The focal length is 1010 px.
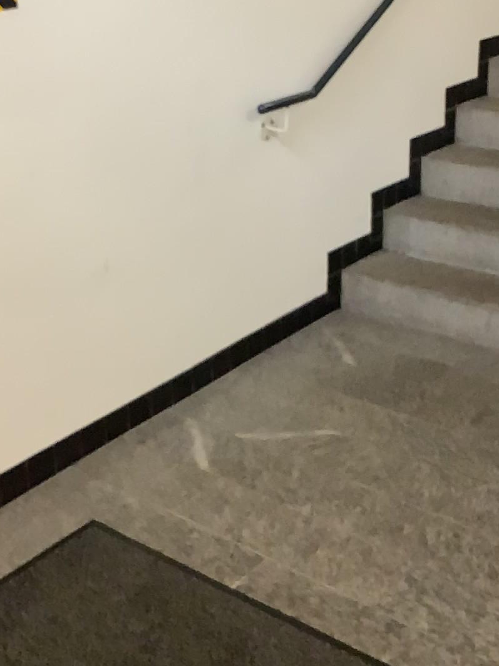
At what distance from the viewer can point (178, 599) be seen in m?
2.35

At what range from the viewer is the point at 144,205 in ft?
9.60

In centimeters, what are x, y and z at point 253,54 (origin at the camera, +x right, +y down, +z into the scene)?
(1, -89, 317)

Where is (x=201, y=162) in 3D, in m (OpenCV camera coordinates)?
(-0.15, -0.53, 3.09)

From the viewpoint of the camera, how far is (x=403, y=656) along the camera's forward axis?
7.17 ft

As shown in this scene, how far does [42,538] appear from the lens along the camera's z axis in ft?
8.39

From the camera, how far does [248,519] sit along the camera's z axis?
8.68 feet

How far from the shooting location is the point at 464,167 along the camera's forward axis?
4101mm

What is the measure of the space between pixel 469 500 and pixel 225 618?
772 mm

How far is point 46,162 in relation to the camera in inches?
101

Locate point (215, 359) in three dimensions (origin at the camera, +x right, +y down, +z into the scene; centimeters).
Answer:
(-11, 9, 338)

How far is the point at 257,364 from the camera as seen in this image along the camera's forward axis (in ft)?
11.4

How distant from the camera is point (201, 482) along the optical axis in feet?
9.21
